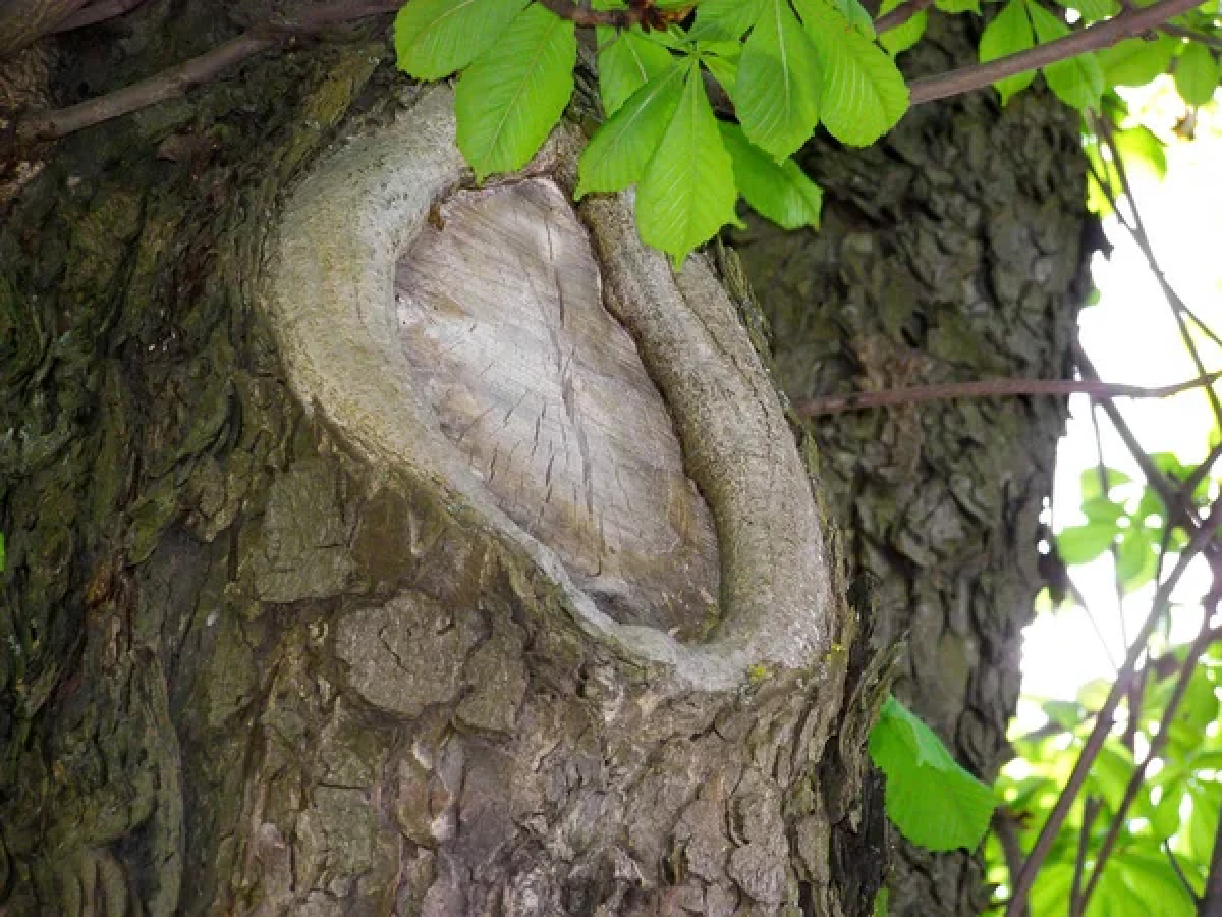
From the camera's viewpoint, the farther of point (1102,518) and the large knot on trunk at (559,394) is point (1102,518).
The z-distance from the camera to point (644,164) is 107.9 cm.
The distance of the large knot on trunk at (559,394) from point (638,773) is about 21.3 cm.
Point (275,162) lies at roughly 111.9 cm from the camera.
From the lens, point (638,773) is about 101.5 cm away.
